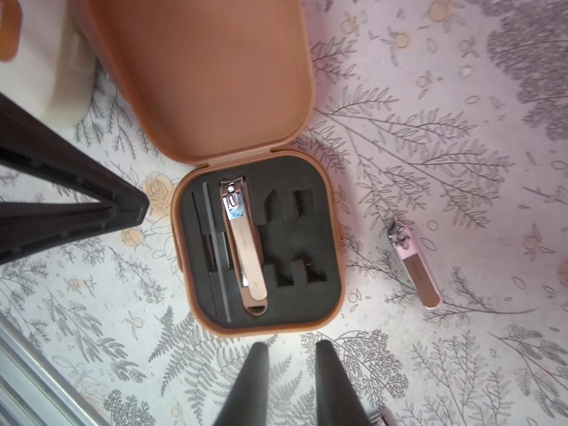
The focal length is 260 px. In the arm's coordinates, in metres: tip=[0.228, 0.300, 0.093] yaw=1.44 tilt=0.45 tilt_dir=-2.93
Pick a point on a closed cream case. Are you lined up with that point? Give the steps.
Closed cream case: pixel (49, 69)
Where the gripper would land: (309, 294)
Error right in the image ~ -0.172 m
Error up in the image ~ 0.137 m
Image right, in the arm's axes = (cos(yaw), sin(yaw)) = (cos(1.44), sin(1.44)) = (0.130, 0.991)
Image up, in the arm's axes = (-sin(yaw), cos(yaw)) = (-0.991, 0.130)
Move = error right * image right + error up * image up = -0.172 * (0.130, 0.991) + 0.137 * (-0.991, 0.130) = (-0.158, -0.153) m
Goal = tip + move = (0.228, 0.300) + (-0.158, -0.153) = (0.070, 0.147) m
Length of the move = sqrt((-0.158)**2 + (-0.153)**2) = 0.220 m
Lined up (within 0.02 m)? 0.220 >= 0.02, so no
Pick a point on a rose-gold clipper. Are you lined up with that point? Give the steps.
Rose-gold clipper: pixel (244, 243)
Where the gripper would land: (309, 294)
Error right in the image ~ -0.041 m
Error up in the image ~ 0.030 m
Image right, in the arm's axes = (cos(yaw), sin(yaw)) = (cos(1.44), sin(1.44)) = (0.130, 0.991)
Image up, in the arm's axes = (-sin(yaw), cos(yaw)) = (-0.991, 0.130)
Move = error right * image right + error up * image up = -0.041 * (0.130, 0.991) + 0.030 * (-0.991, 0.130) = (-0.035, -0.037) m
Goal = tip + move = (0.228, 0.300) + (-0.035, -0.037) = (0.193, 0.263) m
Length of the move = sqrt((-0.035)**2 + (-0.037)**2) = 0.051 m
Lined up (within 0.02 m)? 0.051 >= 0.02, so no
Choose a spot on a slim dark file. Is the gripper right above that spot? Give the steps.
Slim dark file: pixel (215, 251)
Where the gripper would land: (309, 294)
Error right in the image ~ -0.063 m
Error up in the image ~ 0.025 m
Image right, in the arm's axes = (cos(yaw), sin(yaw)) = (cos(1.44), sin(1.44)) = (0.130, 0.991)
Image up, in the arm's axes = (-sin(yaw), cos(yaw)) = (-0.991, 0.130)
Move = error right * image right + error up * image up = -0.063 * (0.130, 0.991) + 0.025 * (-0.991, 0.130) = (-0.033, -0.059) m
Goal = tip + move = (0.228, 0.300) + (-0.033, -0.059) = (0.195, 0.241) m
Length of the move = sqrt((-0.033)**2 + (-0.059)**2) = 0.068 m
Lined up (within 0.02 m)? 0.068 >= 0.02, so no
